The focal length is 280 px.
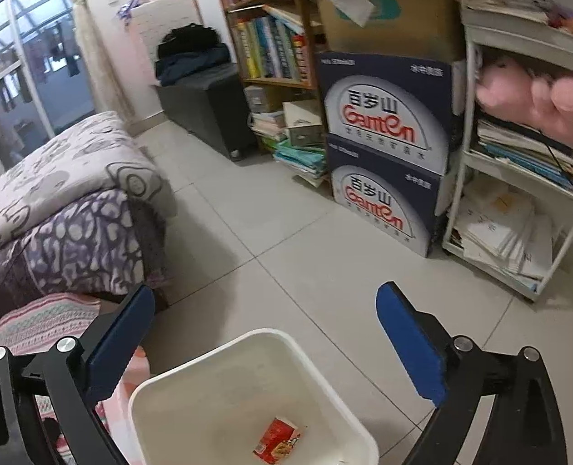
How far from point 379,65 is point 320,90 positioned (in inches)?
9.19

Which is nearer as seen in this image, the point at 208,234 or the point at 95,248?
the point at 95,248

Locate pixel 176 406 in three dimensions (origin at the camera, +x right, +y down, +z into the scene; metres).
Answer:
(-0.140, 0.236, 0.300)

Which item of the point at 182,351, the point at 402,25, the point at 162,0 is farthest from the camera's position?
the point at 162,0

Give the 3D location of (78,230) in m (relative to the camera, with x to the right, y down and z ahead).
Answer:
(-0.411, 0.005, 0.448)

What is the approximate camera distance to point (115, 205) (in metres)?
0.499

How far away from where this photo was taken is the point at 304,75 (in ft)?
2.295

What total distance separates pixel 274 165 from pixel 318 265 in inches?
23.03

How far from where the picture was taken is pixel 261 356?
1.068ft

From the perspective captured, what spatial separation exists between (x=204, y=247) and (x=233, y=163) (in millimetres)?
540

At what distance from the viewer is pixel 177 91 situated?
4.394 ft

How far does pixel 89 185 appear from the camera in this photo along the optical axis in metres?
0.494

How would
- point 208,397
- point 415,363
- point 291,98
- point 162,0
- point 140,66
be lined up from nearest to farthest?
point 415,363, point 208,397, point 291,98, point 162,0, point 140,66

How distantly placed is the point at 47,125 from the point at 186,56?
1496 millimetres

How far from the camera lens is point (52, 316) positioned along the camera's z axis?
368 millimetres

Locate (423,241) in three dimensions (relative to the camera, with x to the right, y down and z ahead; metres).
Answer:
(0.340, 0.028, 0.636)

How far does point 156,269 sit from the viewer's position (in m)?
0.545

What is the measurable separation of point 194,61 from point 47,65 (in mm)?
1505

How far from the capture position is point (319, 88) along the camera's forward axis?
0.676m

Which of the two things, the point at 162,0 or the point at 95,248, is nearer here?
the point at 95,248

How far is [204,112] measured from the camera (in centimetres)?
114.5

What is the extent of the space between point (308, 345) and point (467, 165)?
19.38 inches

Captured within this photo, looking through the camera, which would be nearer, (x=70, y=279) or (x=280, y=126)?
(x=70, y=279)
